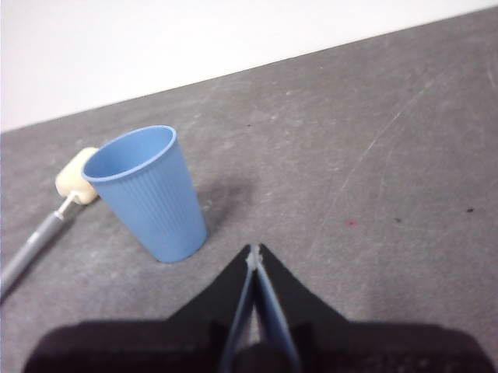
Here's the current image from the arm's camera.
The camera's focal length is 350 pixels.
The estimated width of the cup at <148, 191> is 0.070 m.
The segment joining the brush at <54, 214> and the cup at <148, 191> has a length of 0.220 m.
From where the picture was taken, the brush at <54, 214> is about 0.422 m away.
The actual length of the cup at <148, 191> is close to 0.124 m.
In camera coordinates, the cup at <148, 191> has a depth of 0.271 m.
